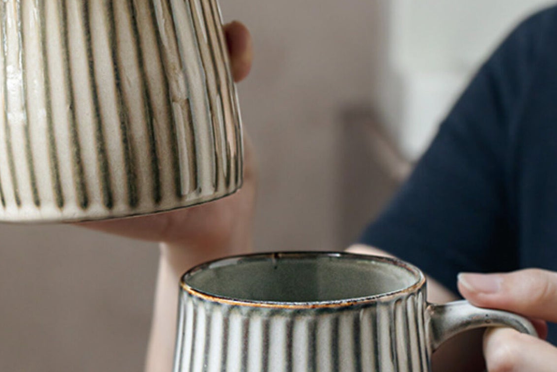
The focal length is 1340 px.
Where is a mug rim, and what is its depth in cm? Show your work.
Location: (303, 255)
Endpoints: (179, 285), (424, 278)
Size in the image = sqrt((424 - 179)^2 + (285 - 278)^2) = 245 px
Actual size: about 8.1 cm
Distance = focal length * actual size / size in the image = 1340 * 8.1 / 245 = 44.3 cm
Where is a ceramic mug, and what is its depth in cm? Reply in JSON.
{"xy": [83, 82], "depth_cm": 44.6}
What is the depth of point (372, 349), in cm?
42.3
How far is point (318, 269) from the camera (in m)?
0.482
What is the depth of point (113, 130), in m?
0.447
